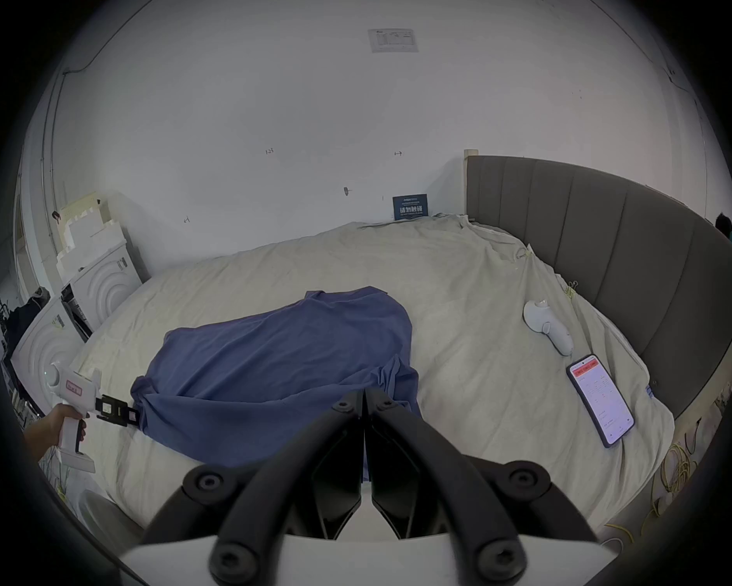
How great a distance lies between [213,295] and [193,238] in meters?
0.763

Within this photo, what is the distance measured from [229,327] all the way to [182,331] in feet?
0.584

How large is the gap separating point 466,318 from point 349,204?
856mm

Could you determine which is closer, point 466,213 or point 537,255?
point 537,255

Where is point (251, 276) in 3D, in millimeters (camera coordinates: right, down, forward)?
(-403, -58, 709)

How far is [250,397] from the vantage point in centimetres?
31.4

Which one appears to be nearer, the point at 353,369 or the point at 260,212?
the point at 353,369

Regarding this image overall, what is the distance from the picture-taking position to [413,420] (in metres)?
0.072

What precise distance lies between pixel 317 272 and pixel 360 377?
1.328 ft

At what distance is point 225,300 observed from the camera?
59.2cm

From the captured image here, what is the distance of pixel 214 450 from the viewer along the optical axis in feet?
0.736

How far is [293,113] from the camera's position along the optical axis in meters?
0.776

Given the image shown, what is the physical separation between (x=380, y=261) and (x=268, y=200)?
751 millimetres

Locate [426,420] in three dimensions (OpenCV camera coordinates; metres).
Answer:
(0.082, 0.172, 0.261)

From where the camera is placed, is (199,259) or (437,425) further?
(199,259)

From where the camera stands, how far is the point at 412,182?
988 mm

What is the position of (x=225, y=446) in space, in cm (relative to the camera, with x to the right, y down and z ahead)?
(-21.1, 22.9, 23.3)

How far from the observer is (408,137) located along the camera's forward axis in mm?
867

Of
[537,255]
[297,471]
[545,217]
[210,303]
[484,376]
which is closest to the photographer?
[297,471]

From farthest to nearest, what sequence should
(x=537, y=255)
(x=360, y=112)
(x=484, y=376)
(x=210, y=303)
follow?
(x=360, y=112) > (x=210, y=303) > (x=537, y=255) > (x=484, y=376)

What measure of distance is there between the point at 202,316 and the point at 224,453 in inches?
17.56

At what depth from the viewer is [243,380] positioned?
34.0 centimetres

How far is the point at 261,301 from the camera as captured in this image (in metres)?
0.555
